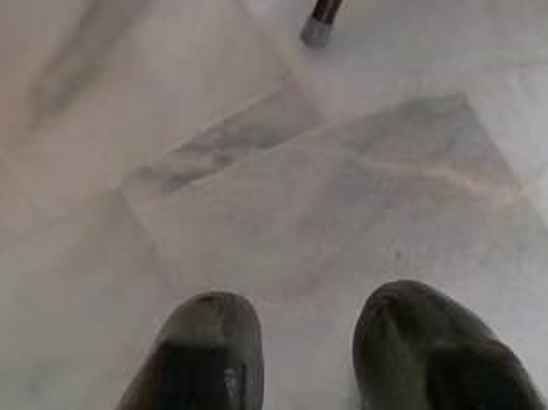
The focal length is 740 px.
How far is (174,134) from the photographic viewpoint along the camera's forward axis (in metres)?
0.717

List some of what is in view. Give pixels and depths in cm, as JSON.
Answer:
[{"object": "tiled floor", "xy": [38, 105], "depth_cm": 73.8}]

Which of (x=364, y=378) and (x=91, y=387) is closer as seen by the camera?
(x=364, y=378)

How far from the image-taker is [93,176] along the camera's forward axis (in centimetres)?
71.7

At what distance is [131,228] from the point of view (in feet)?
2.307

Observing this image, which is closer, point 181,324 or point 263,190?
point 181,324

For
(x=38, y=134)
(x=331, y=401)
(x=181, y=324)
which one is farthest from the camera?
(x=38, y=134)

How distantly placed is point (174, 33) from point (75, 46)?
102 millimetres

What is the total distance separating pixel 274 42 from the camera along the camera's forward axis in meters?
0.725

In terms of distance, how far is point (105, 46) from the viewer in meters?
0.743

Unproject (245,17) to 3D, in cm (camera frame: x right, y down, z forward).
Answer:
(-2.9, -18.1, 73.3)

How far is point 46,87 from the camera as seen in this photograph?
0.741 metres

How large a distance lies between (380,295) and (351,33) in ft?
2.137

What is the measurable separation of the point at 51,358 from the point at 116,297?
8.6 centimetres

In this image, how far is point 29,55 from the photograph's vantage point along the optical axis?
0.751 metres

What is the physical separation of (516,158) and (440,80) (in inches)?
3.97

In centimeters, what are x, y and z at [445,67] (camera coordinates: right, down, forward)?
(16.0, -12.7, 70.6)

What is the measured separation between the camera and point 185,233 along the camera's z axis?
697mm
